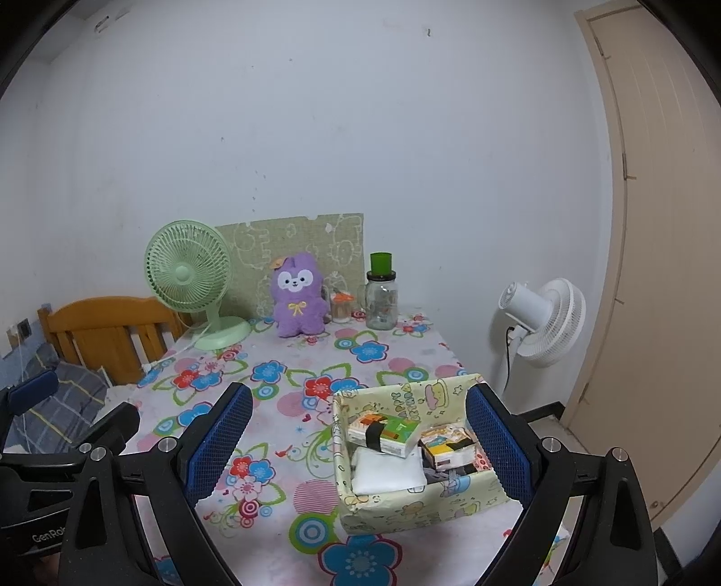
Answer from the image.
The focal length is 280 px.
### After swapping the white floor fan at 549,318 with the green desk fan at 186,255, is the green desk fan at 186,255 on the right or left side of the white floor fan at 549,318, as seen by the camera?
right

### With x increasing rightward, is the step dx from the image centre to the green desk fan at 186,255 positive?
no

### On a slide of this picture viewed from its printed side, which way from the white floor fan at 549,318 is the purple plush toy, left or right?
left

